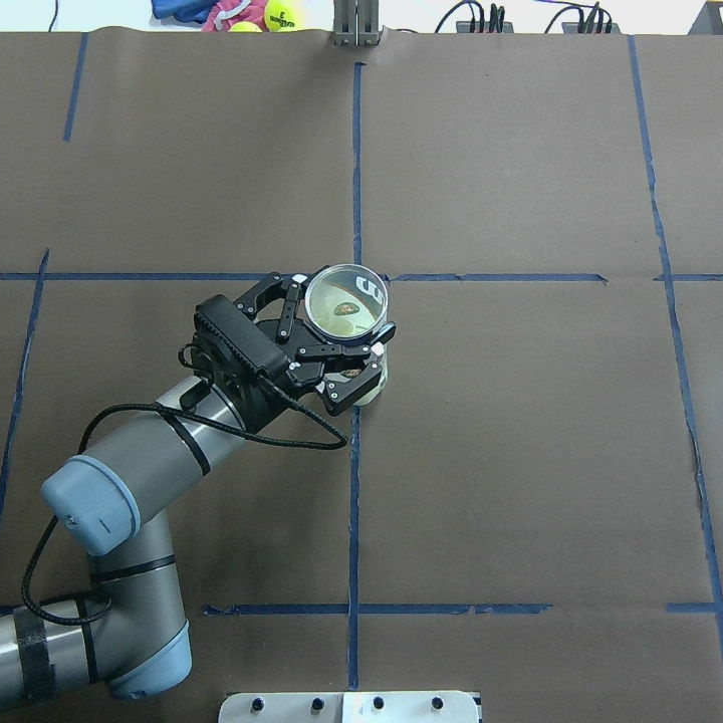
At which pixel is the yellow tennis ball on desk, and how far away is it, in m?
(280, 15), 1.123 m
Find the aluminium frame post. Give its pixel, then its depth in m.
(355, 24), 0.994 m
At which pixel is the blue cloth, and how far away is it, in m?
(198, 10), 1.170 m
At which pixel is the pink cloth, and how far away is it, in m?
(255, 13), 1.148 m
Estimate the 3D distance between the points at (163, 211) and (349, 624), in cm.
57.2
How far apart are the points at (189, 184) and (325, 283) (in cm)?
36.7
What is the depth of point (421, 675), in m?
0.73
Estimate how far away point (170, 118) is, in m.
0.98
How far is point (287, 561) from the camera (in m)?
0.77
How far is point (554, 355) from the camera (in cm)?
86.1
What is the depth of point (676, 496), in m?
0.80
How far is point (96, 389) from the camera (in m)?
0.84
